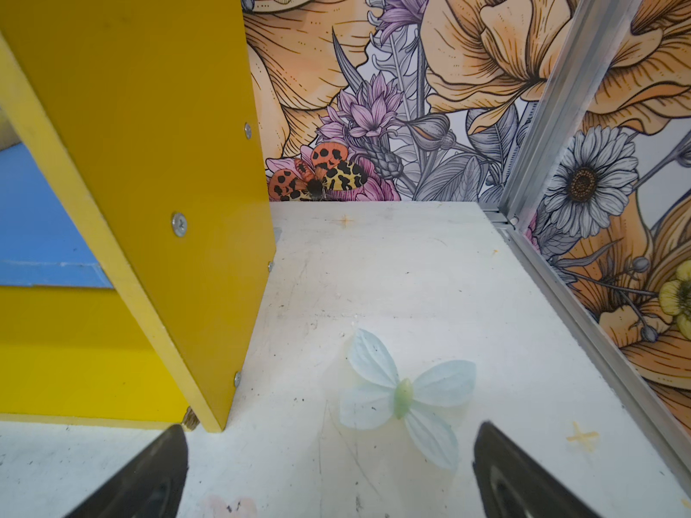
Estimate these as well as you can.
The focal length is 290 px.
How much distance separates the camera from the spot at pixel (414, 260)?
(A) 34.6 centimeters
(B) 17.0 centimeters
A
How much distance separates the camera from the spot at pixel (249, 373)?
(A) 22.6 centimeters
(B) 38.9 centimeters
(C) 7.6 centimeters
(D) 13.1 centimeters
A
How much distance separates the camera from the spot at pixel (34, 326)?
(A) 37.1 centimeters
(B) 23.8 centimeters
B
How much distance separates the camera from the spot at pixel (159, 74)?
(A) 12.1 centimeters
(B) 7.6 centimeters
A
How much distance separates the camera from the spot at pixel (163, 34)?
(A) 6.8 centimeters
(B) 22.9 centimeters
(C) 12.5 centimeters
C
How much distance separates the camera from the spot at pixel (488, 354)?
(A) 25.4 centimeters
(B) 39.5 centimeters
A
